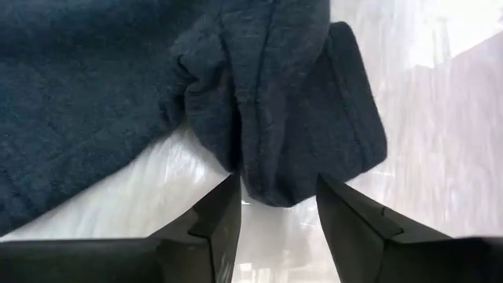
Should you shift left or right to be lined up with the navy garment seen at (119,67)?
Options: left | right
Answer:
left
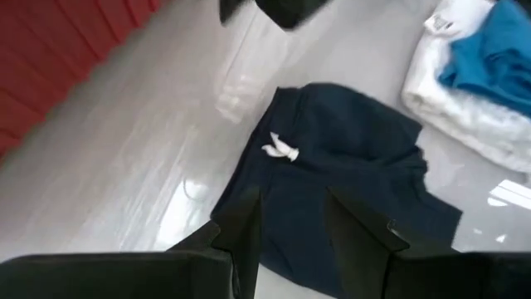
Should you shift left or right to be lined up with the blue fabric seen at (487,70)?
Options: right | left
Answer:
right
